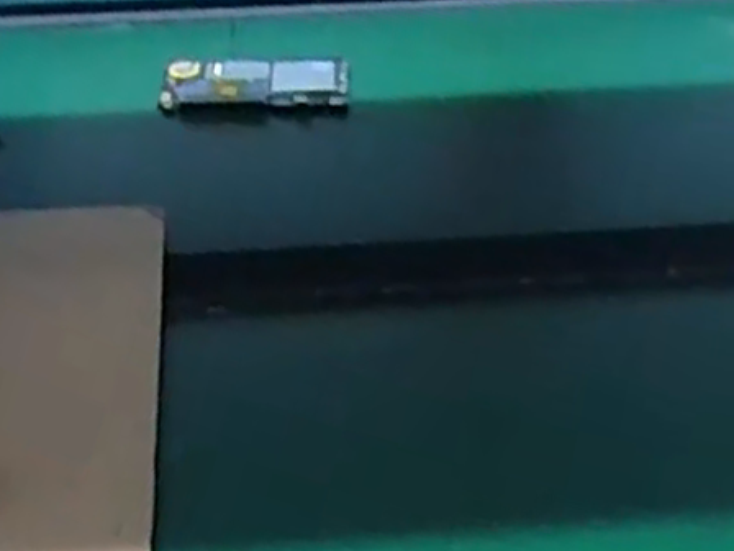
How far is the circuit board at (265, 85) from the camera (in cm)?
76.4
